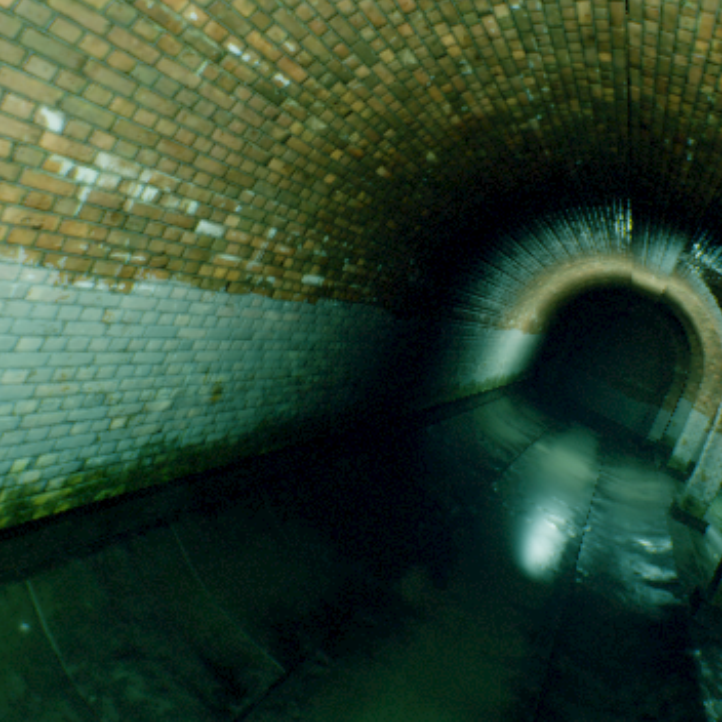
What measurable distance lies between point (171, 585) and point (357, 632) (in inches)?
69.4

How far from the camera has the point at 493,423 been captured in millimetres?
15121

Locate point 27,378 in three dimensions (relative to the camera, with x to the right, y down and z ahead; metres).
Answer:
(-1.73, 0.06, 3.58)

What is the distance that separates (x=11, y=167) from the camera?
282 cm

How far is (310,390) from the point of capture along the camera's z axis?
6.87 m

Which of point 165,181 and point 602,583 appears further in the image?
point 602,583

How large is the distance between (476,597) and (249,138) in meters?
5.56

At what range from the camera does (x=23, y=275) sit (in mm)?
3203

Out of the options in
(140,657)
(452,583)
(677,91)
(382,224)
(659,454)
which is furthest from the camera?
(659,454)

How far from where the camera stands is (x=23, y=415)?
3.70 m

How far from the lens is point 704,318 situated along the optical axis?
1590 cm

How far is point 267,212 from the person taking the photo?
4.54 metres

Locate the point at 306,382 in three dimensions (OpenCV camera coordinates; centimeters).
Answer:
(-52, 16, 668)

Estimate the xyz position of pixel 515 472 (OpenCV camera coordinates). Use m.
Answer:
(3.02, 2.06, 12.99)

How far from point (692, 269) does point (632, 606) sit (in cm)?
577

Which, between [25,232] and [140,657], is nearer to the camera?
[25,232]

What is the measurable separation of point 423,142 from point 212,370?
2.48m

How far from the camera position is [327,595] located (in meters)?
5.95

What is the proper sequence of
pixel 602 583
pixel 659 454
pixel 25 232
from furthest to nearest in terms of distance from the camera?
pixel 659 454, pixel 602 583, pixel 25 232

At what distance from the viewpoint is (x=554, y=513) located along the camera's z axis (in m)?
11.5

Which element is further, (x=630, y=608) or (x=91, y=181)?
(x=630, y=608)

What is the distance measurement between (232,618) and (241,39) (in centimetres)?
394

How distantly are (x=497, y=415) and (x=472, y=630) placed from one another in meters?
9.62
